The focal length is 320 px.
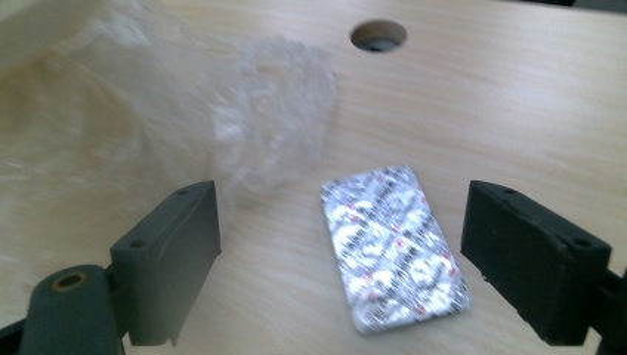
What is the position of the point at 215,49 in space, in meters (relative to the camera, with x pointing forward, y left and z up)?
(0.297, 0.090, 0.120)

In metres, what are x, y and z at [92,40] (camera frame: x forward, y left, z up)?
(0.113, 0.078, 0.049)

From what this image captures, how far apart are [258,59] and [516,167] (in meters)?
0.215

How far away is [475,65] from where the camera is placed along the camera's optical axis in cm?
25.0

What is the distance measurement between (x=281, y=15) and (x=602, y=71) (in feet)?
0.890

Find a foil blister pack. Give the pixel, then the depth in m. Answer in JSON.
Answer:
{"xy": [391, 249], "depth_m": 0.168}

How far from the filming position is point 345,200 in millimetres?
187

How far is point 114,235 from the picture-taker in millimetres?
153

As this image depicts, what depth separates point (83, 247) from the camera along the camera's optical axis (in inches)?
5.54

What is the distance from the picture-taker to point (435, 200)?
190 mm

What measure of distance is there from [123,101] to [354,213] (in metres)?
0.124

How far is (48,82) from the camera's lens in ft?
0.352

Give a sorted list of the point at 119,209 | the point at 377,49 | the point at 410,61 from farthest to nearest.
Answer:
the point at 377,49 > the point at 410,61 > the point at 119,209

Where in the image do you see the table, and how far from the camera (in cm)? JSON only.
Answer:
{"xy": [518, 117], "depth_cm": 21.8}

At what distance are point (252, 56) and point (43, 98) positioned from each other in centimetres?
19.6

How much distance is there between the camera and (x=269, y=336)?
0.159 metres

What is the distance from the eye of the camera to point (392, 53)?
26.9 centimetres

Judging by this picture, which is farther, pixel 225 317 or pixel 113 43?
pixel 225 317

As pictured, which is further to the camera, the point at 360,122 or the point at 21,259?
the point at 360,122
